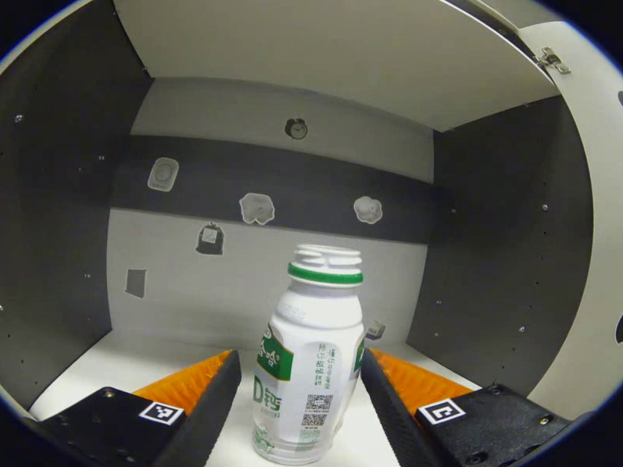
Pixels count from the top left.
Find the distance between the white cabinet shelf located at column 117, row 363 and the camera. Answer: About 19.1 centimeters.
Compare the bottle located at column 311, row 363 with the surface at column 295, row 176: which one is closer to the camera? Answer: The bottle located at column 311, row 363.
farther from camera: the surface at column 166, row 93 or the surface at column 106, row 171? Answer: The surface at column 166, row 93.
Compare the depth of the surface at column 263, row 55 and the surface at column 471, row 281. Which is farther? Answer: The surface at column 471, row 281.
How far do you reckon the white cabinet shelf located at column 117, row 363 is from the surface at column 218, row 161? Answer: About 32.0 centimeters.
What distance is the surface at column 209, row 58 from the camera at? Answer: About 22.4 centimeters.
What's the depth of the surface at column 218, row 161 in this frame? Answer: About 29.0 centimeters.
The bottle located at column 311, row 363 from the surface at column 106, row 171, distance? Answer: About 32.1 centimeters.
